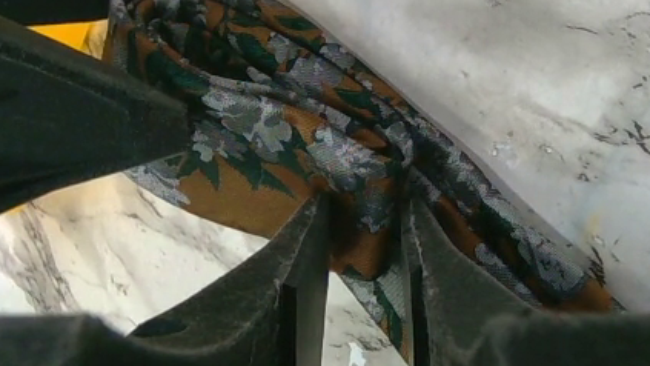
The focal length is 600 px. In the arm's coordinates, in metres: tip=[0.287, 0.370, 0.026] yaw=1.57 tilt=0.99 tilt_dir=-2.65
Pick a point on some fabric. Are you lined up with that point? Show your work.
Fabric: pixel (295, 122)
Going straight down, the gripper lands at: (371, 212)
Error right in the picture ~ -0.005 m
Error up in the picture ~ 0.023 m
Picture right, in the arm's axes = (cos(yaw), sin(yaw)) = (cos(1.57), sin(1.57)) = (0.001, 1.000)
Picture up, in the arm's axes = (-sin(yaw), cos(yaw)) = (-1.000, 0.001)
Move = error right * picture right + error up * picture up = -0.005 * (0.001, 1.000) + 0.023 * (-1.000, 0.001) = (-0.023, -0.005) m
Goal = tip + move = (0.287, 0.370) + (-0.023, -0.005) = (0.264, 0.365) m
Distance to move = sqrt((-0.023)**2 + (-0.005)**2) = 0.024 m
Lined up (within 0.02 m)? 0.024 >= 0.02, so no
